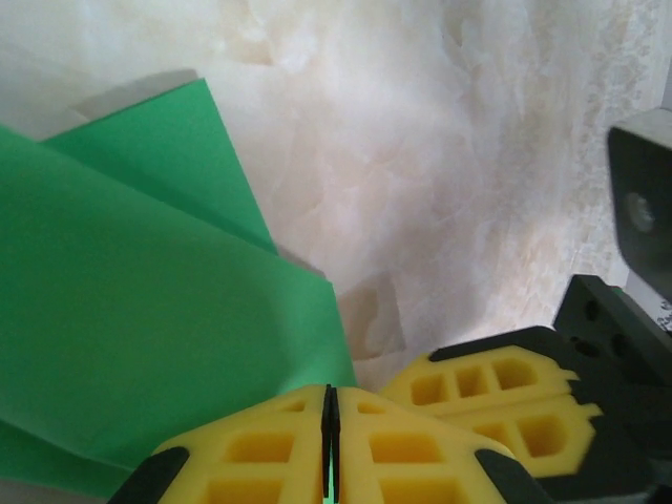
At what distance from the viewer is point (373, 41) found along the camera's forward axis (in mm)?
111

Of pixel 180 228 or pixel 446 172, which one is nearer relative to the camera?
pixel 180 228

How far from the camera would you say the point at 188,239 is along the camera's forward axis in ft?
0.254

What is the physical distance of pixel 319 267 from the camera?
111mm

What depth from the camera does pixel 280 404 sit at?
8.0cm

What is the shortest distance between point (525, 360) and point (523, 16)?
0.149 metres

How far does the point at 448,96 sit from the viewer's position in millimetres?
144

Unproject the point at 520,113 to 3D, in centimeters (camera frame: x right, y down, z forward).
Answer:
(8.9, -6.6, 19.2)

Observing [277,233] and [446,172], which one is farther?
[446,172]

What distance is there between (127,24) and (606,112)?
35.4cm

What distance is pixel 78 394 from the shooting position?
68 mm

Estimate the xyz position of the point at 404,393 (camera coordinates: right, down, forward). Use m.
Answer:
(0.022, 0.040, 0.119)

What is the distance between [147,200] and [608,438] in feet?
0.356

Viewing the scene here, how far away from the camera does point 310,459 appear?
6.2cm

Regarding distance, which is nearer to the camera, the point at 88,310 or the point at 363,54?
the point at 88,310

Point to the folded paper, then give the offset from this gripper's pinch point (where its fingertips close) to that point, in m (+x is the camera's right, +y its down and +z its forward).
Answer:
(135, 284), offset (-0.035, -0.029, -0.022)

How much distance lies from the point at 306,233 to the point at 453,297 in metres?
0.092

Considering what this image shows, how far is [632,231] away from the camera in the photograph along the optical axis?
4.09 inches
